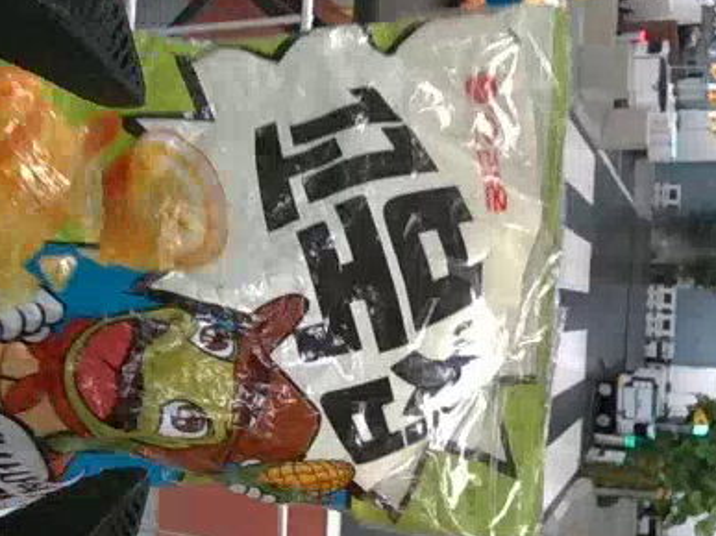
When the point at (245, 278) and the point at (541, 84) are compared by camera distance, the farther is the point at (541, 84).
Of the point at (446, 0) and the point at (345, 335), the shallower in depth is the point at (345, 335).
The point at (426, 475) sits 20.9 cm from the camera.
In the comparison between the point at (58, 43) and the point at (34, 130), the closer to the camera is the point at (58, 43).
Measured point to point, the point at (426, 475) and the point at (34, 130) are 14.0 cm apart.
